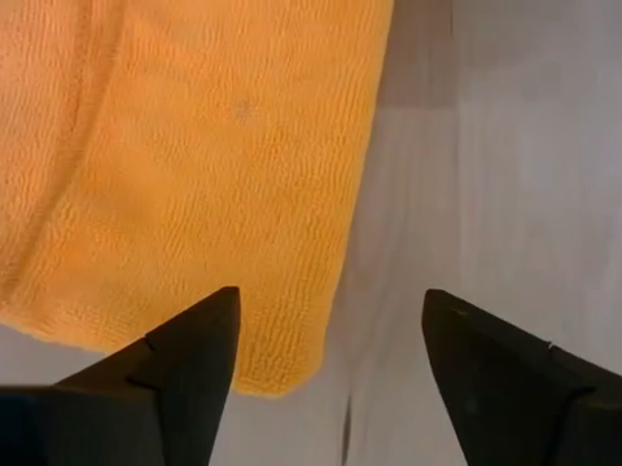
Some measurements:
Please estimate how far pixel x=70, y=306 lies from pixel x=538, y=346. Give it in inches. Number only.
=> 5.2
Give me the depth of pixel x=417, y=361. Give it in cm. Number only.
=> 15.4
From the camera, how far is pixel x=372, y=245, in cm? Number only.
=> 15.7
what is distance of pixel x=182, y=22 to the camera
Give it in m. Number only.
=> 0.144
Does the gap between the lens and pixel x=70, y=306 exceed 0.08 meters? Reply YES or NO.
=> YES.
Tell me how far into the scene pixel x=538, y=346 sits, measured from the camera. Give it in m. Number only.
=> 0.073
